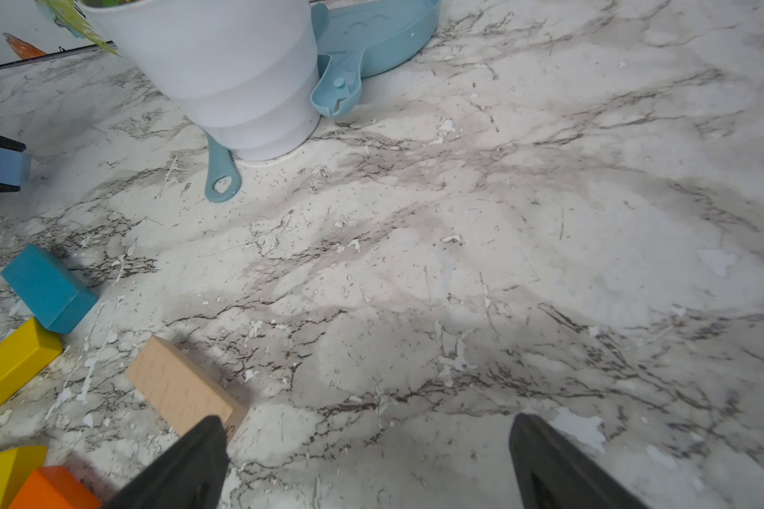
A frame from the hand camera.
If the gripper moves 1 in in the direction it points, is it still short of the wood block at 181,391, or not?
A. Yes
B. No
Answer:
A
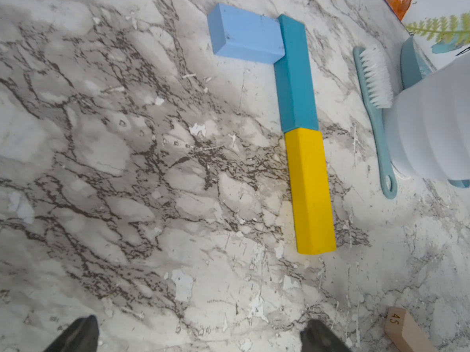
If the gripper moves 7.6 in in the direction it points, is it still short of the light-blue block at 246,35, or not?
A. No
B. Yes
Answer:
A
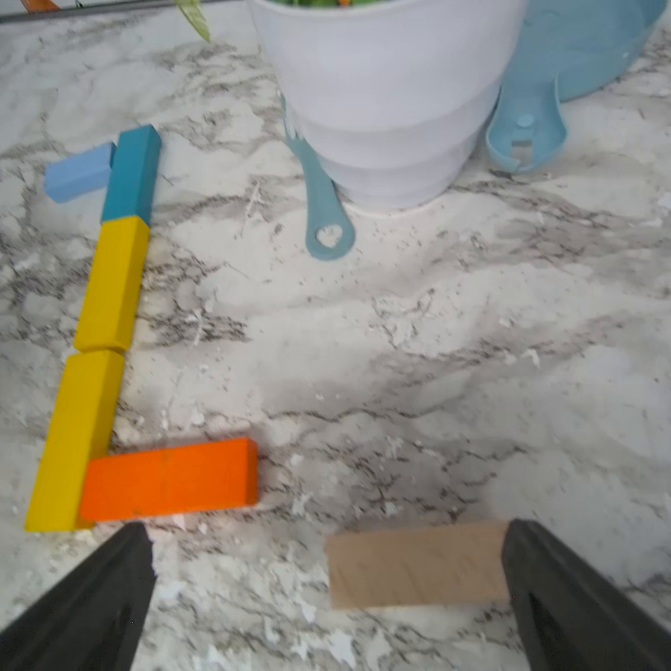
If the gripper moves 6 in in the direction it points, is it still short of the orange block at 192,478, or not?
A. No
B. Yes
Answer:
A
